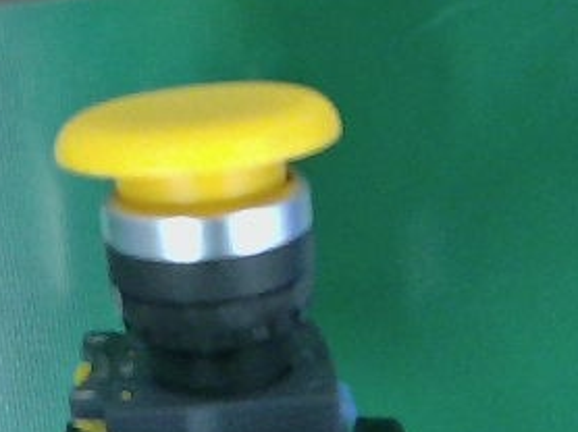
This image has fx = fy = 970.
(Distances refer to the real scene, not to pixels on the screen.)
Point (x=333, y=79) and point (x=433, y=339) are 5.7cm apart.
Point (x=55, y=129) and point (x=171, y=320) are 6.9cm apart.
Point (x=468, y=100) and point (x=379, y=52) are 2.0cm apart.
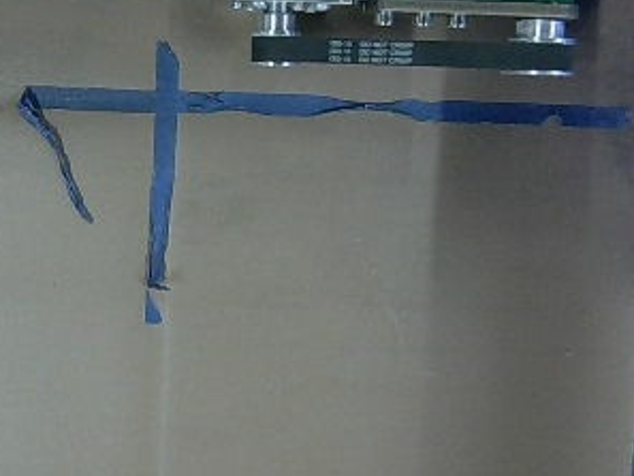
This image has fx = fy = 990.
Point (x=455, y=284) and point (x=246, y=321) are 9.9cm apart.
Point (x=306, y=263) and point (x=197, y=71) are 10.2cm apart.
Point (x=325, y=144) and point (x=464, y=52) are 8.6cm apart.
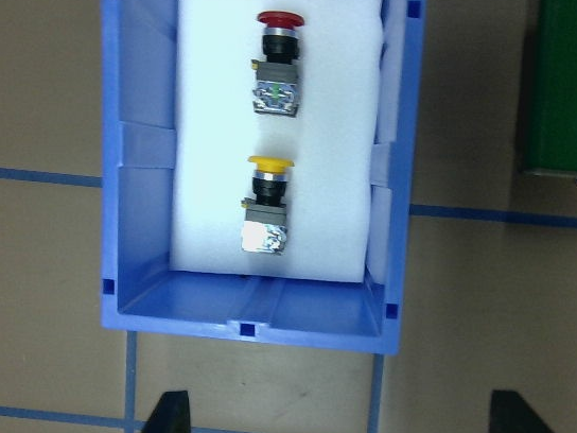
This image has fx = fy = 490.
Point (x=76, y=16) and point (x=132, y=130) are 16.1cm apart.
Point (x=118, y=392) and point (x=324, y=425) are 20.1cm apart.
Point (x=205, y=42) and point (x=115, y=26) are 8.9cm apart.
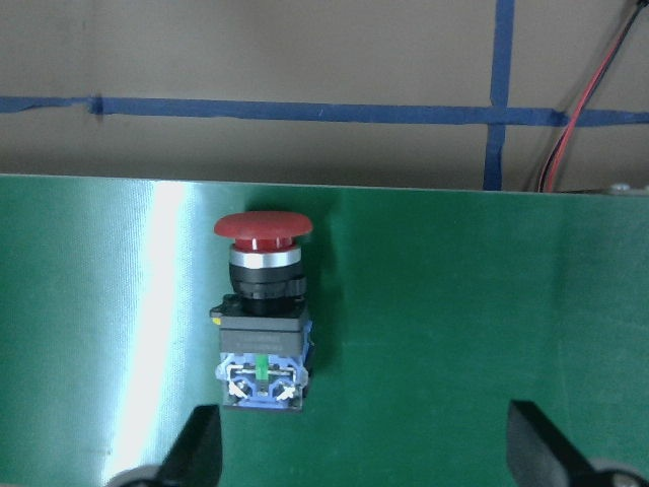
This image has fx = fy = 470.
Point (x=204, y=423) and point (x=55, y=254) are 13.5cm apart.
Point (x=111, y=72) and point (x=104, y=287) are 14.0cm apart.
Point (x=229, y=259) and point (x=523, y=259) are 12.5cm apart.
